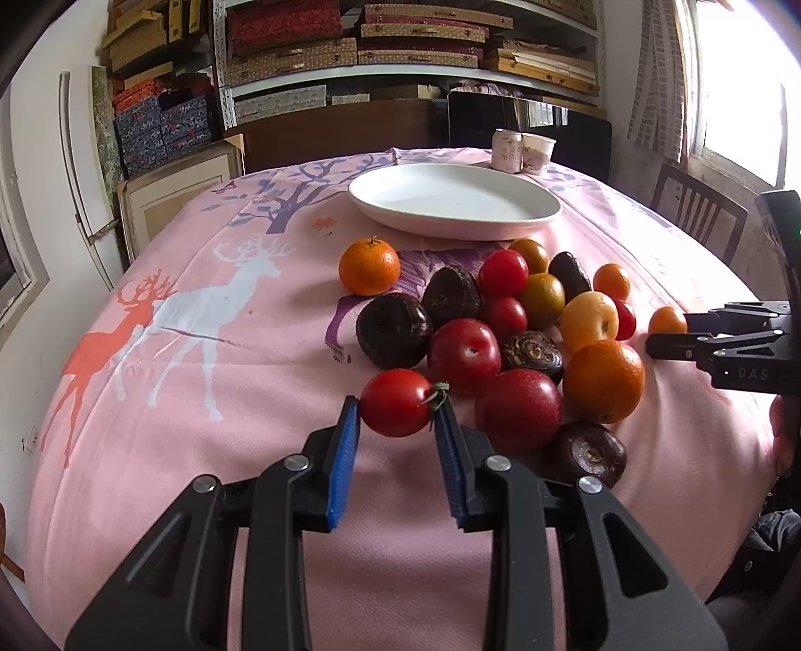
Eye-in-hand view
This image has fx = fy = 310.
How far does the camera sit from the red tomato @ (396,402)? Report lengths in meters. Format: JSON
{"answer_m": 0.112}
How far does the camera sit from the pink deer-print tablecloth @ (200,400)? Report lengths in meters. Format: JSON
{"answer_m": 0.155}
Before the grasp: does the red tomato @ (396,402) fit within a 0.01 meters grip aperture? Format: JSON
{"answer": false}
